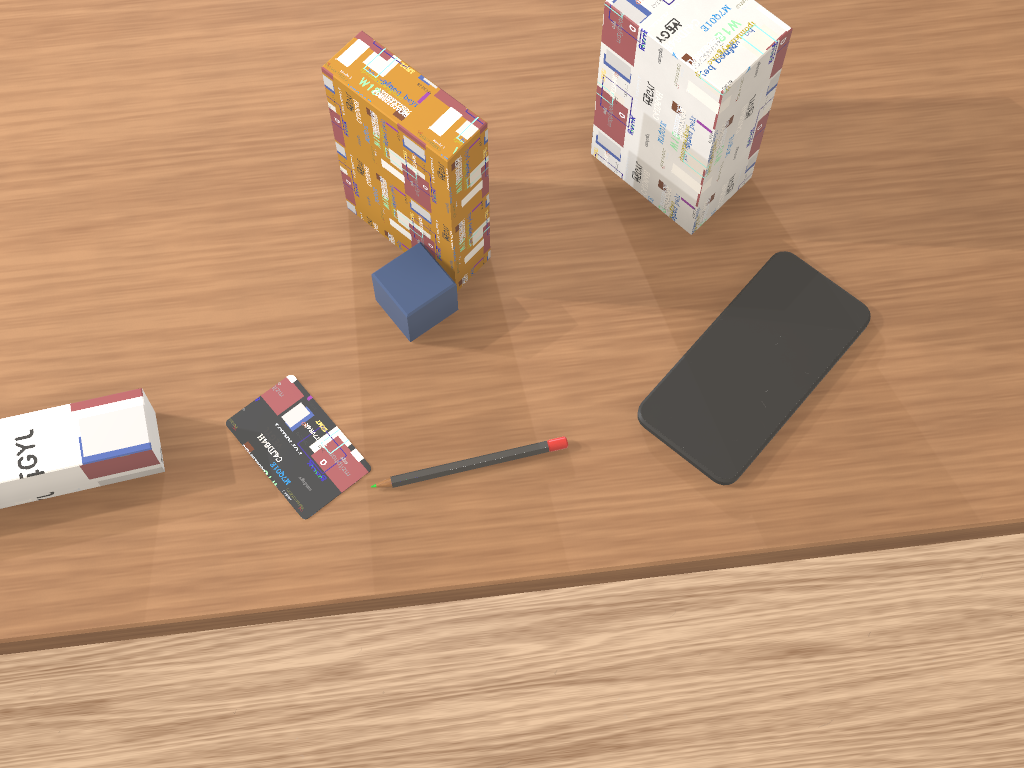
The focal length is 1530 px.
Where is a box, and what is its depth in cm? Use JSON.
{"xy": [686, 98], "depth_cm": 91.5}
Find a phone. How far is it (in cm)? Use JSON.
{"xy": [753, 367], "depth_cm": 98.7}
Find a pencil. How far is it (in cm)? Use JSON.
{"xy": [474, 463], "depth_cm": 96.1}
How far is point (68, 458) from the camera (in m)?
0.93
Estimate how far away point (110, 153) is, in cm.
105.9
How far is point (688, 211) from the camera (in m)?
1.01
